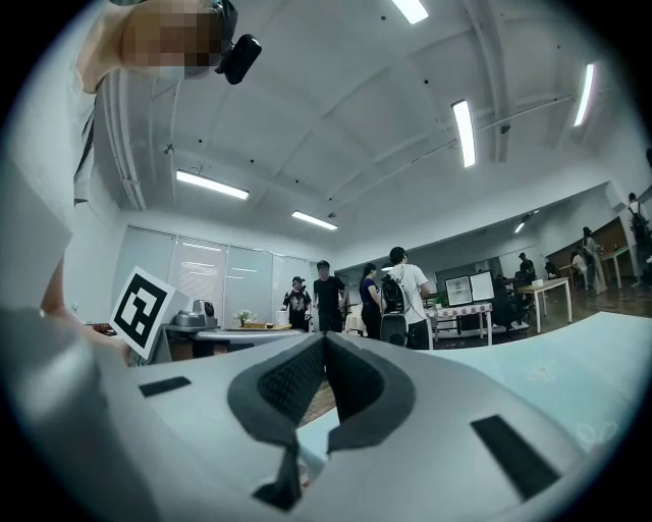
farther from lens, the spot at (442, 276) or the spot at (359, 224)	The spot at (442, 276)
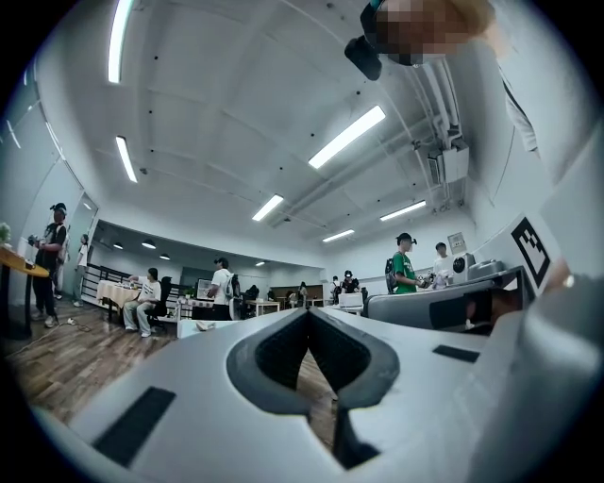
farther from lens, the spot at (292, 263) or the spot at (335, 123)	The spot at (292, 263)
